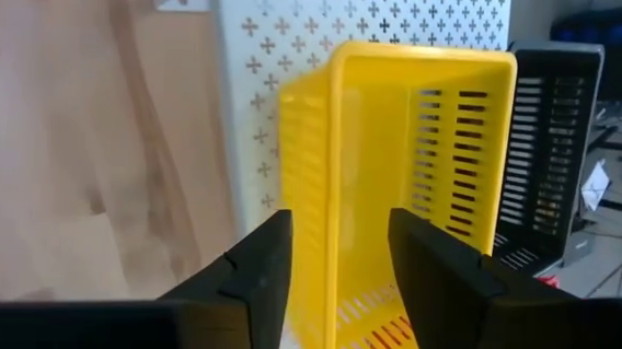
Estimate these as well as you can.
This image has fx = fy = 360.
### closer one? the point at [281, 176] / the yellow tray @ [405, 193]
The point at [281, 176] sits closer.

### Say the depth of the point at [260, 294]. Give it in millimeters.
Roughly 65 millimetres from the viewpoint.

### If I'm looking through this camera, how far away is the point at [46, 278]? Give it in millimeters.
About 250 millimetres from the camera.

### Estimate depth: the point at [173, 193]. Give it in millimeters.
Approximately 286 millimetres.

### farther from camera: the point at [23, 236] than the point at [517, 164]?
No.

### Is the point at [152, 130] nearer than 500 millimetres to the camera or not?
Yes.

